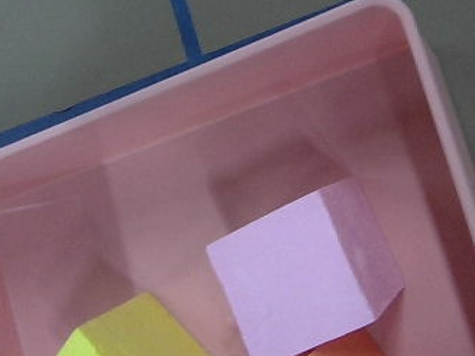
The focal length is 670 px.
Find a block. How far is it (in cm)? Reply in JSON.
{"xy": [310, 272], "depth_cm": 29.5}
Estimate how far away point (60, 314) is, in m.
0.413
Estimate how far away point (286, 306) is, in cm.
29.8
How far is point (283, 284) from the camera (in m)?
0.299
